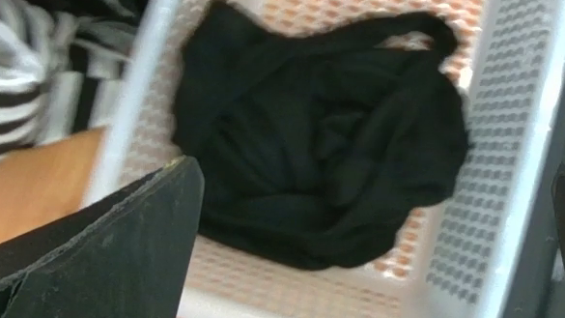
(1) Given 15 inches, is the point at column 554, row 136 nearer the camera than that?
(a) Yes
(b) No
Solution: b
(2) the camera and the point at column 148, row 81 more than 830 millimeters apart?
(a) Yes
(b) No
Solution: b
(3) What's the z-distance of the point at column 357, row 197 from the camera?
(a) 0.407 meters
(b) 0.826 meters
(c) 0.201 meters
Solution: a
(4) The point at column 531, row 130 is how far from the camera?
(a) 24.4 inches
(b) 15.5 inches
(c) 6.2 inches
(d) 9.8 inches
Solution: b
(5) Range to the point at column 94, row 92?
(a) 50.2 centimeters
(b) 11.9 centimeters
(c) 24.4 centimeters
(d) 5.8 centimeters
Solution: a
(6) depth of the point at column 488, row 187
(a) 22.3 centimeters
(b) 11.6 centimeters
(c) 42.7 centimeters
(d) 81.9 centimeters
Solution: c
